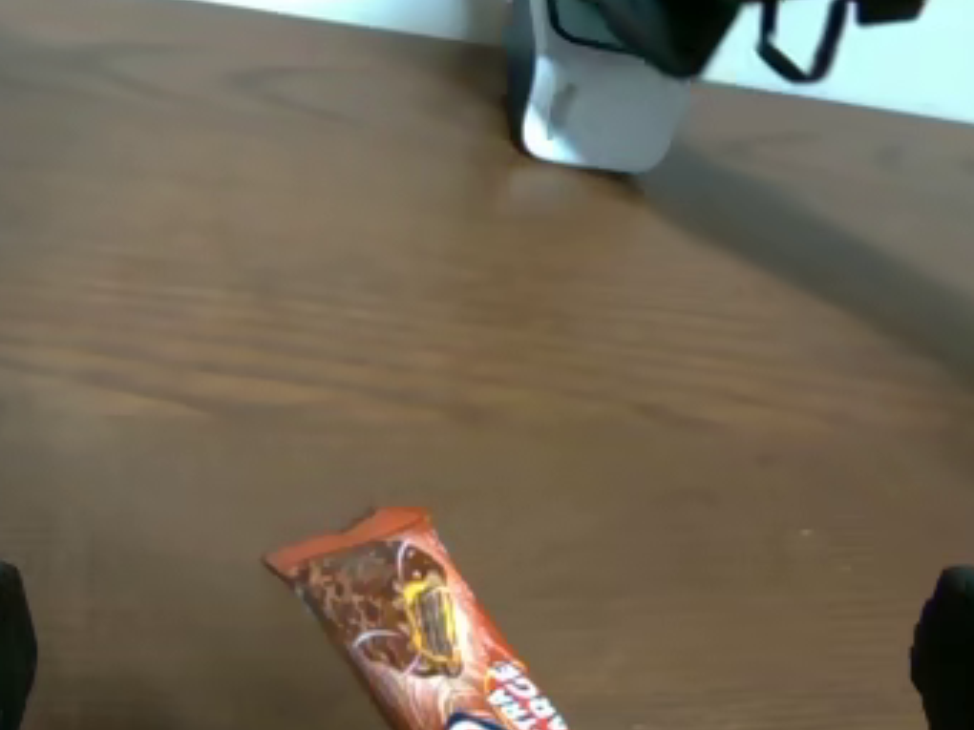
Query: Tell the distance of the fingers tips to the white boxy scanner at (591,95). [cm]
Result: 42.8cm
